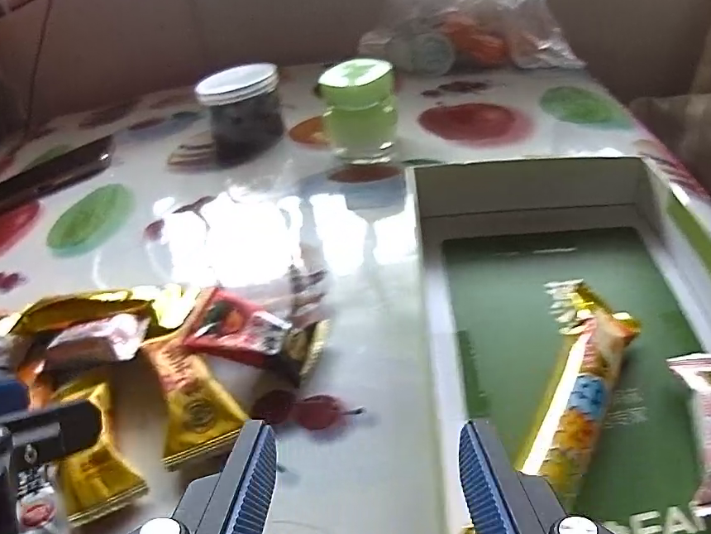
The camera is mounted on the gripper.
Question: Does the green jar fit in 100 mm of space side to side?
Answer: Yes.

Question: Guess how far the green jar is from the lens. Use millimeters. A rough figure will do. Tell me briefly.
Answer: The estimated depth of the green jar from the camera is 337 mm.

